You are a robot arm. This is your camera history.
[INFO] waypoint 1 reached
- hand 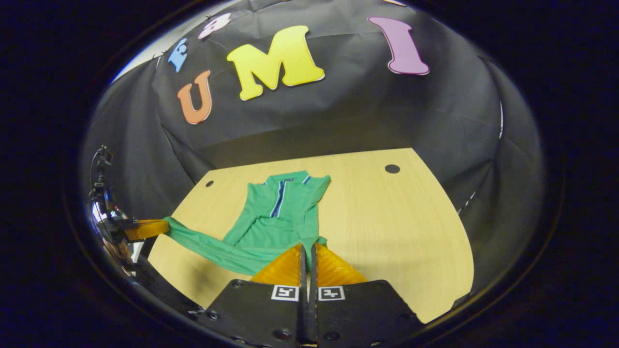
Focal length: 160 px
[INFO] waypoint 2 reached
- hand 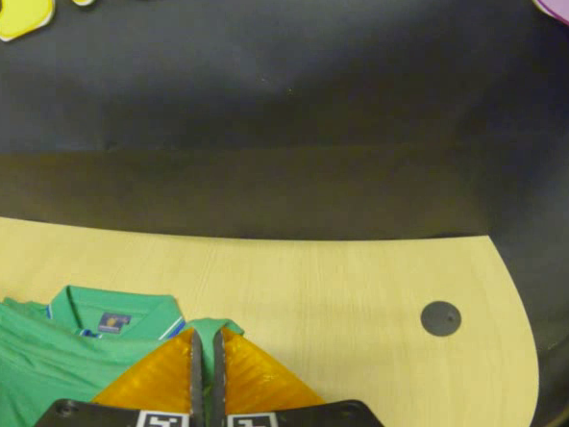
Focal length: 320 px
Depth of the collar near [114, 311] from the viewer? 29.7 cm.
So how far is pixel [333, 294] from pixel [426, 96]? 24.6 cm.
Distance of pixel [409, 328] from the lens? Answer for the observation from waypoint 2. 29.0 cm.
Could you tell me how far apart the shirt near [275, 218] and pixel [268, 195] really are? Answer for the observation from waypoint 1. 11.2 cm.
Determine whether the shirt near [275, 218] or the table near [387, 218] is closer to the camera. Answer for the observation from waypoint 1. The table.
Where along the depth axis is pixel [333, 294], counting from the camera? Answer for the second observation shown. 33.3 cm.
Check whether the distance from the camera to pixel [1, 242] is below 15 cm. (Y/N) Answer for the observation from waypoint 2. N.
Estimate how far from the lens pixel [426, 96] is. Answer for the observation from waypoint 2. 23.4 cm.
